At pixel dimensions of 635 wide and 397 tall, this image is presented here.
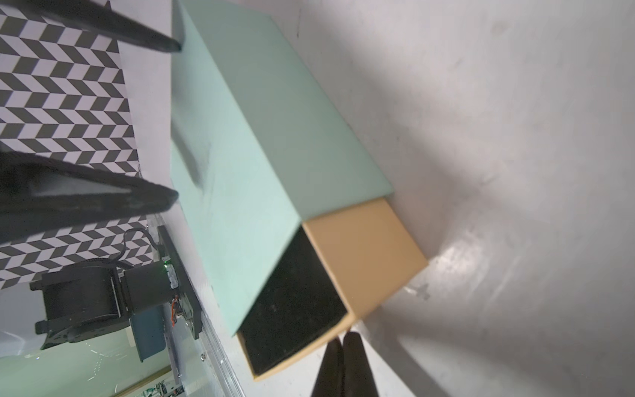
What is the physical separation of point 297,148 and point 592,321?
0.225 feet

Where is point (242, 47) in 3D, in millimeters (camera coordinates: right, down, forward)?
(-24, -45, 81)

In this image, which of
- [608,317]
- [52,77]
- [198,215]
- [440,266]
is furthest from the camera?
[52,77]

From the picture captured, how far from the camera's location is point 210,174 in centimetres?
9.4

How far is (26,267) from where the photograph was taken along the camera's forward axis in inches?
22.28

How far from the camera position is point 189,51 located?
0.281ft

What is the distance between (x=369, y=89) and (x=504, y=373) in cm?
7.4

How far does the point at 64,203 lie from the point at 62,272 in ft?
1.129

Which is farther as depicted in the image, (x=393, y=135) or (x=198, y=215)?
(x=198, y=215)

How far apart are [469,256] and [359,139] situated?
0.041m

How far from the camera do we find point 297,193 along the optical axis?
0.059 m

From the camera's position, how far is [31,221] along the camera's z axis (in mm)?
80

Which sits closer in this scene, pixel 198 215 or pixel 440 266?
pixel 440 266

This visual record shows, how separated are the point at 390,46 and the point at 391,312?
72 millimetres

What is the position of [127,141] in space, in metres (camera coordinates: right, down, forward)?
(-0.411, -0.114, 0.544)

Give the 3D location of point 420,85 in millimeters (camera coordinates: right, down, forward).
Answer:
(24, -25, 60)

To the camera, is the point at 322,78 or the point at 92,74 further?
the point at 92,74

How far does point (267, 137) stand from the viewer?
0.064 meters

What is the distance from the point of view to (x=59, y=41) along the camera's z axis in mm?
416

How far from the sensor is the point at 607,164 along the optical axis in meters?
0.042

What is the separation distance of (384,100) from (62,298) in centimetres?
42.9

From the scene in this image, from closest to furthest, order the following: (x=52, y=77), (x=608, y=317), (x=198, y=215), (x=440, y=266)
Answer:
(x=608, y=317) < (x=440, y=266) < (x=198, y=215) < (x=52, y=77)

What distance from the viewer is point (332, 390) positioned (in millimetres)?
64
